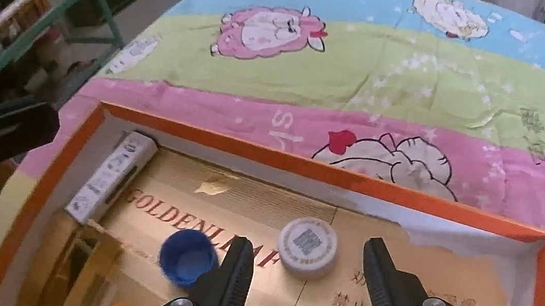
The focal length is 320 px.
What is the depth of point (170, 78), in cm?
25.9
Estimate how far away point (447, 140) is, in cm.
19.8
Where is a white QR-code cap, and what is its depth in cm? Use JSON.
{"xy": [308, 246], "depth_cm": 14.6}
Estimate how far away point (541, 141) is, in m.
0.19
